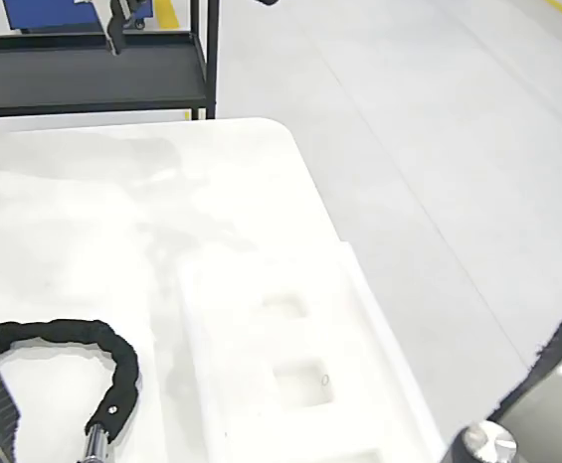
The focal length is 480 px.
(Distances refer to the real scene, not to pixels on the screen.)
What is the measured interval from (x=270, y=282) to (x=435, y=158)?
60.18 inches

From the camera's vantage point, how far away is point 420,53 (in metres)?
2.410

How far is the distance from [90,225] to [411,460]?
450mm

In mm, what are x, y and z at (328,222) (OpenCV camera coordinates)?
(57, -13, 617)

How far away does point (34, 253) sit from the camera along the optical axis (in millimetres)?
538

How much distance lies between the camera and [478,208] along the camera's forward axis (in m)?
1.725

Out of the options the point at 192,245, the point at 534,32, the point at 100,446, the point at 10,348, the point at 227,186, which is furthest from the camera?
the point at 534,32

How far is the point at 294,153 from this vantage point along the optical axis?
707 millimetres

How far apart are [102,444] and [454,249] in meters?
1.401

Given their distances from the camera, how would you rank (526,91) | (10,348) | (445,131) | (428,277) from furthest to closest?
(526,91) > (445,131) > (428,277) > (10,348)

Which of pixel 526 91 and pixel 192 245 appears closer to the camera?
pixel 192 245

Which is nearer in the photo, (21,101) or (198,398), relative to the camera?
(198,398)

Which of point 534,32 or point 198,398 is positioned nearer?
point 198,398

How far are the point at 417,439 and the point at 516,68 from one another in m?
2.514

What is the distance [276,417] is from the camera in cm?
40.6

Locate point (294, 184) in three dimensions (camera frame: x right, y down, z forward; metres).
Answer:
(0.015, -0.064, 0.659)

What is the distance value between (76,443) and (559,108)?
2.489 m

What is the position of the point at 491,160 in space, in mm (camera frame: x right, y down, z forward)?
(814, -278, 1928)

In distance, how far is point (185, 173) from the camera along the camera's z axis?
0.662 meters

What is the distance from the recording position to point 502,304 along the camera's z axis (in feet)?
4.748

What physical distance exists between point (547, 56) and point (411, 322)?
1.991 meters

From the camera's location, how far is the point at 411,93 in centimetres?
215.5

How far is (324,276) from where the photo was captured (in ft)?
1.697
